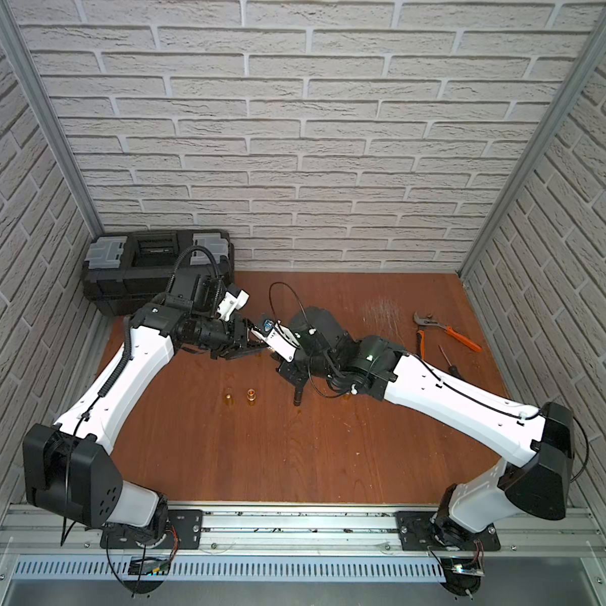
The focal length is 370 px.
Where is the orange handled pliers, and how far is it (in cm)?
(420, 322), 108.9 cm
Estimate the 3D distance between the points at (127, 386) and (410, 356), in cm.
38.4
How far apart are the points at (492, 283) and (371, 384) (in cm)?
84.0
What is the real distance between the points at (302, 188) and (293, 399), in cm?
58.4
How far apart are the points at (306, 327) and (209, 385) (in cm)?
51.2
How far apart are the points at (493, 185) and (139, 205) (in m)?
1.015
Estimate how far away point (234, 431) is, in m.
0.892
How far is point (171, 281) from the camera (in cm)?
63.8
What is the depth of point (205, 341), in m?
0.661
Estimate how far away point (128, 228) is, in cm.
114.2
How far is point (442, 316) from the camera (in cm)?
111.2
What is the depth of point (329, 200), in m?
1.069
